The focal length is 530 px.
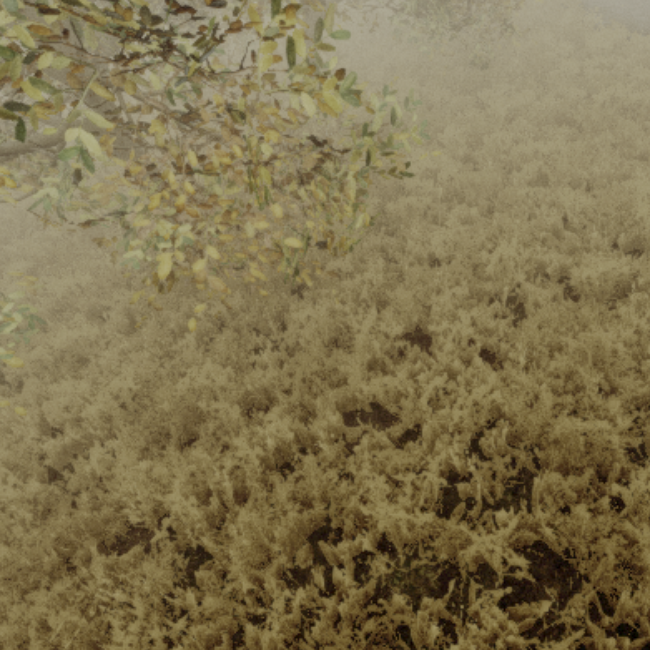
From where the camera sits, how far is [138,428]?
555 cm

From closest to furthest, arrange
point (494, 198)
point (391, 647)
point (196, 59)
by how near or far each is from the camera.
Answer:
point (196, 59)
point (391, 647)
point (494, 198)

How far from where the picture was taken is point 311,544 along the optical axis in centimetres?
482

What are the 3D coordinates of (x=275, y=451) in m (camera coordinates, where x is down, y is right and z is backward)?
(1.19, -0.45, -5.34)

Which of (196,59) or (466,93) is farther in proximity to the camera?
(466,93)

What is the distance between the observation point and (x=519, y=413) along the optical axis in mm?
4799

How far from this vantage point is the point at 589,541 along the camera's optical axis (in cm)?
406

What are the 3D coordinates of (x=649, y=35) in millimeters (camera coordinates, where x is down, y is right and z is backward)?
(-6037, 6771, -10013)

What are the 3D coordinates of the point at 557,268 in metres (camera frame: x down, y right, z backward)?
(-0.70, 2.87, -6.24)

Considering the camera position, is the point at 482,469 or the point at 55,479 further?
the point at 55,479

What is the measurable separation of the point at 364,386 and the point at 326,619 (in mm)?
1941

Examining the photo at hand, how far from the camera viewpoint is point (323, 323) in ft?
20.1

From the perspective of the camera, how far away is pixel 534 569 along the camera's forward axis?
4.20 meters

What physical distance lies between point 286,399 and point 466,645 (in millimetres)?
2721

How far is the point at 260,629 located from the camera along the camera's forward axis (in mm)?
4055

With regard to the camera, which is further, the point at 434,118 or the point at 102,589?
the point at 434,118

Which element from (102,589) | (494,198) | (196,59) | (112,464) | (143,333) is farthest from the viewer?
(494,198)

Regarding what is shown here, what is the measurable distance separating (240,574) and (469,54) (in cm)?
1097

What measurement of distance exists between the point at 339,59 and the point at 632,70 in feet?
21.8

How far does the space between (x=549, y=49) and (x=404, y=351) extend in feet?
30.2

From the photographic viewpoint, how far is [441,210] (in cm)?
741

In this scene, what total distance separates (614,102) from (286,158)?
22.1ft

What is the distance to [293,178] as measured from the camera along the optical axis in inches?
197
